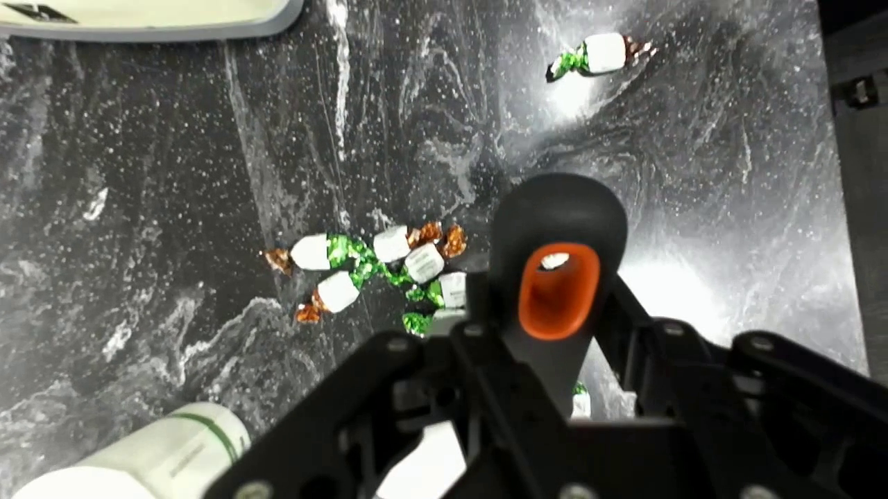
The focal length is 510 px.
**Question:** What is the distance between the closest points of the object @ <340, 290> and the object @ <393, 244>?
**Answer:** ~0.02 m.

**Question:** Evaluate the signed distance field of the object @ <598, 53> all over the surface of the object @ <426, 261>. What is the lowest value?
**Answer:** ~0.10 m.

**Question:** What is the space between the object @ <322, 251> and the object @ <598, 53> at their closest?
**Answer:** ~0.15 m.

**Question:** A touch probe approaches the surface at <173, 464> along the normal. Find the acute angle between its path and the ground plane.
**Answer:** ~7 deg.

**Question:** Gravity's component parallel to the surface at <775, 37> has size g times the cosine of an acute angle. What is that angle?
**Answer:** ~90 deg.

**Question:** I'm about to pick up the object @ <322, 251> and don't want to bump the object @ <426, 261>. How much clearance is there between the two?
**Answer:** ~0.02 m.

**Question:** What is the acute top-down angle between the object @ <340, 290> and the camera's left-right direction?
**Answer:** ~41 deg.

